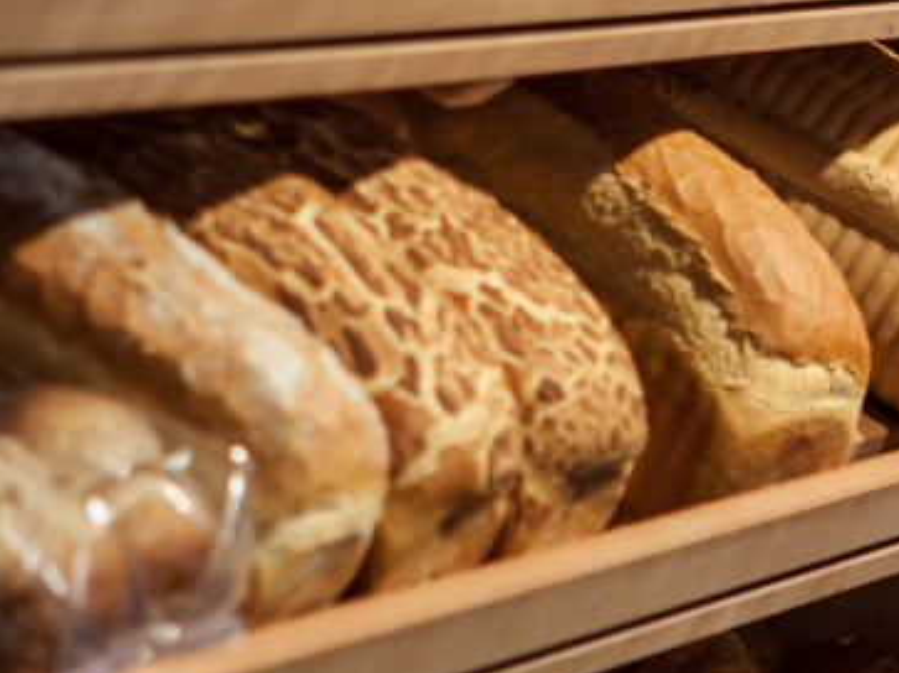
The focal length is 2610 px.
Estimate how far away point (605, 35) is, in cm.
107.7
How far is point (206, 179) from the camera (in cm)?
105.3
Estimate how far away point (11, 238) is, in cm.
98.5
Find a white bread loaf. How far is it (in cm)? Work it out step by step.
Pixel: (679, 280)
Edge pixels: (526, 87), (828, 468)
Size in the image = sqrt((828 - 526)**2 + (468 - 87)**2) = 486 px
Physical size ~ 22.0 cm
Depth = focal length * physical size / size in the image = 2610 * 22.0 / 486 = 118.1 cm
